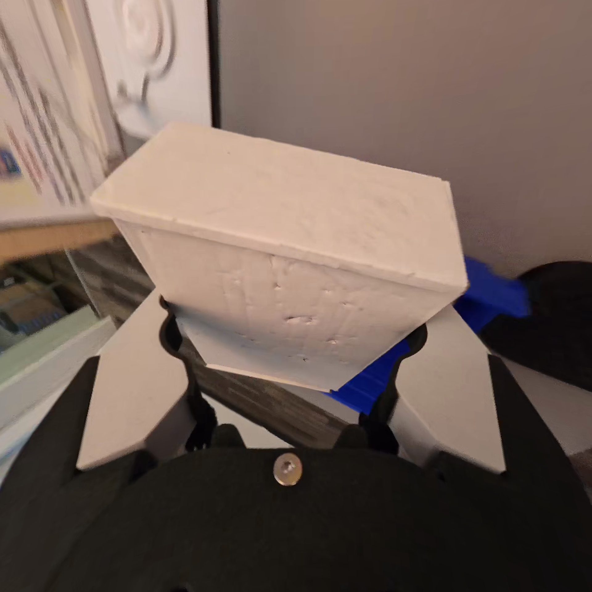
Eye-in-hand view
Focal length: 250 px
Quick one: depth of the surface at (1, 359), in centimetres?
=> Somewhere near 235.1 cm.
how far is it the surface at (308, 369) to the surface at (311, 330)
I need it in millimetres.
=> My estimate is 56 mm.
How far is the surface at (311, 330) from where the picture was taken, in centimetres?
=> 10.9 cm, roughly.
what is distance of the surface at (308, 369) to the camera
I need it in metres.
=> The camera is 0.156 m from the surface at (308, 369).
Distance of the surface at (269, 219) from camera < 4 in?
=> yes
